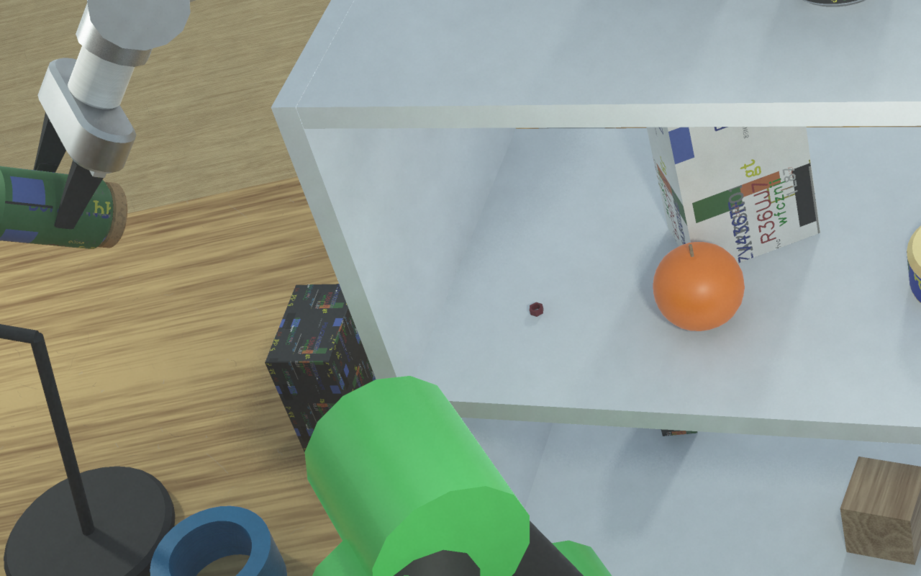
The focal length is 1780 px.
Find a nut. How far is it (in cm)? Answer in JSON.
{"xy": [535, 307], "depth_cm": 132.2}
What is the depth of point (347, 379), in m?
1.58
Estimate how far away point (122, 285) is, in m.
1.93
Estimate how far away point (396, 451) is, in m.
1.06
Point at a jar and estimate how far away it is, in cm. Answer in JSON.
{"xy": [40, 208], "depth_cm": 164.7}
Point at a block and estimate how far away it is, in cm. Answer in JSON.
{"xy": [883, 510], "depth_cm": 138.0}
